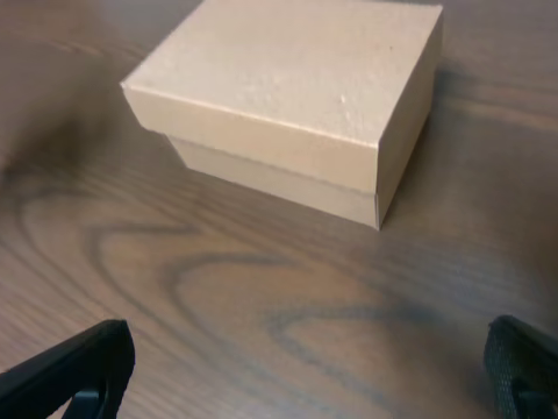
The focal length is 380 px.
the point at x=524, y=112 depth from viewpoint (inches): 12.1
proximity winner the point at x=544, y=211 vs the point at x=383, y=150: point at x=383, y=150
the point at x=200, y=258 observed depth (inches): 12.2
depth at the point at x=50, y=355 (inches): 2.9
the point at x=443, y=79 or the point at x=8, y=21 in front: point at x=443, y=79
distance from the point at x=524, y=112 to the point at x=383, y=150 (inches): 7.3
